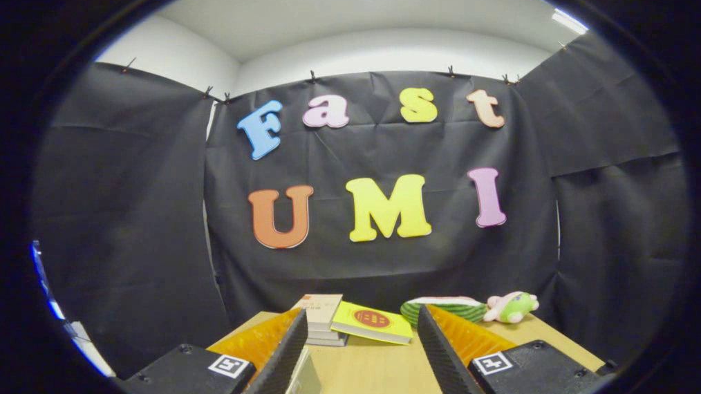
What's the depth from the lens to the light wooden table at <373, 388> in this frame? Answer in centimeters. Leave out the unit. 34.6
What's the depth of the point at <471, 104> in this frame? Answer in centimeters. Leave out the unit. 102.2
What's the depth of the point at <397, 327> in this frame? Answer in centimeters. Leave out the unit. 60.8
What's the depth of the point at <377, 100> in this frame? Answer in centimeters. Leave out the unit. 109.5
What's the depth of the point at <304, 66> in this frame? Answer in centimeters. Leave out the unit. 132.0
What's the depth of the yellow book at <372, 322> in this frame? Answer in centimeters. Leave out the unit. 62.5
